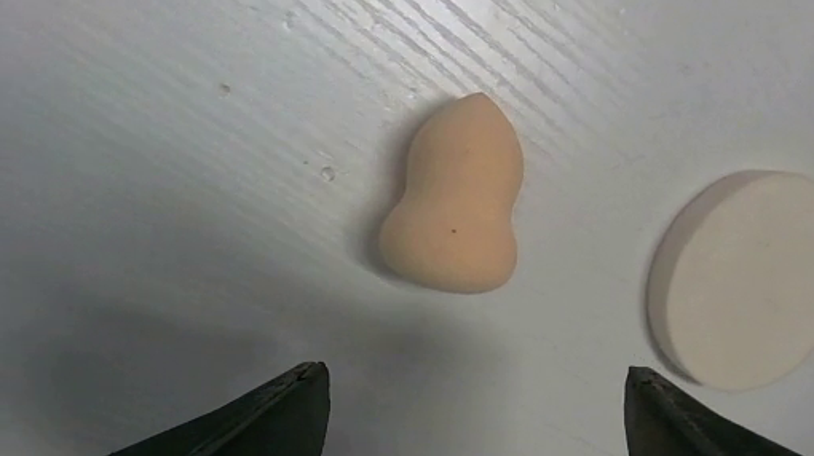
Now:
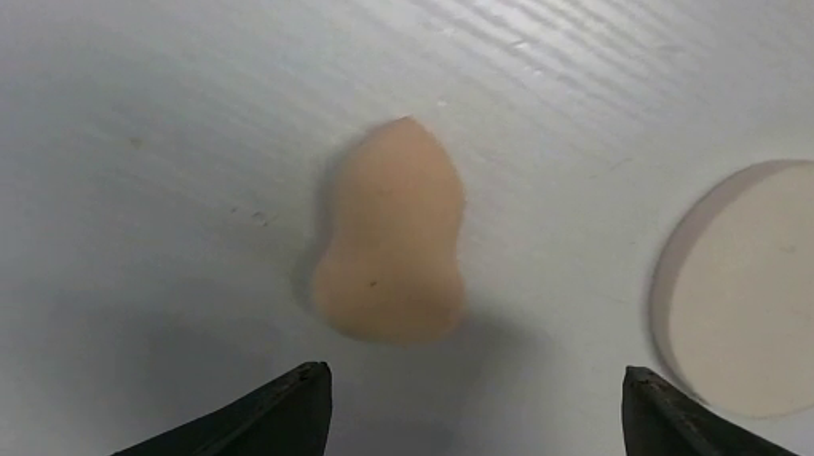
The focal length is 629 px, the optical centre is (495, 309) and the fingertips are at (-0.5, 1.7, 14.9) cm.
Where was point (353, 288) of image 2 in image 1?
[434, 233]
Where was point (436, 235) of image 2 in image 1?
[500, 197]
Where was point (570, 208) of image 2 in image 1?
[594, 192]
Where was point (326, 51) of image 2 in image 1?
[412, 27]
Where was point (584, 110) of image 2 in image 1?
[613, 109]
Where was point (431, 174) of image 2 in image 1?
[501, 144]
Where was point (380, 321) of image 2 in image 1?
[454, 268]
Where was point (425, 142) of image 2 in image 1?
[496, 116]
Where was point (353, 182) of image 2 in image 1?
[435, 141]
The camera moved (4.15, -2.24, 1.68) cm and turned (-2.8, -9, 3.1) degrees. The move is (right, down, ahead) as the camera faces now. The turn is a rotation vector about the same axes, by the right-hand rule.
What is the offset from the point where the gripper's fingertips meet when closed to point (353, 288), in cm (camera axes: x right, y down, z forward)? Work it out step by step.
Match in image 1: (434, 233)
Lens distortion: small
With the camera's turn undone = (434, 233) rotated by (2.8, 9, -3.1) degrees = (528, 203)
Parallax in x = 528 - 353 = 175 px
Pixels from centre = 528 - 495 = 33 px
Depth = (focal length * move right - pixels from centre * move ahead) / parallax = (629 * 4.15 - 33 * 1.68) / 175 = (2610.35 - 55.44) / 175 = 2554.91 / 175 = 14.6 cm
Right of the camera = (x - centre x) * depth / focal length = (353 - 495) * 14.6 / 629 = -3.3 cm
Down from the camera = (y - centre y) * depth / focal length = (288 - 309) * 14.6 / 629 = -0.5 cm
From the fingertips = (right, down, depth) - fingertips = (-3.3, -0.5, 14.6) - (-0.5, 1.7, 14.9) = (-2.8, -2.2, -0.3) cm
Is that point where the fingertips would close? maybe
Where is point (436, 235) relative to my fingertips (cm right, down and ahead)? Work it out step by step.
Match in image 1: (500, 197)
Lens distortion: small
With the camera's turn undone = (500, 197) rotated by (2.8, 9, -3.1) degrees = (593, 160)
Parallax in x = 593 - 436 = 157 px
Pixels from centre = 593 - 495 = 98 px
Depth = (focal length * move right - pixels from centre * move ahead) / parallax = (629 * 4.15 - 98 * 1.68) / 157 = (2610.35 - 164.64) / 157 = 2445.71 / 157 = 15.6 cm
Right of the camera = (x - centre x) * depth / focal length = (436 - 495) * 15.6 / 629 = -1.5 cm
Down from the camera = (y - centre y) * depth / focal length = (235 - 309) * 15.6 / 629 = -1.8 cm
From the fingertips = (right, down, depth) - fingertips = (-1.5, -1.8, 15.6) - (-0.5, 1.7, 14.9) = (-1.0, -3.5, 0.7) cm
Is that point where the fingertips would close? no
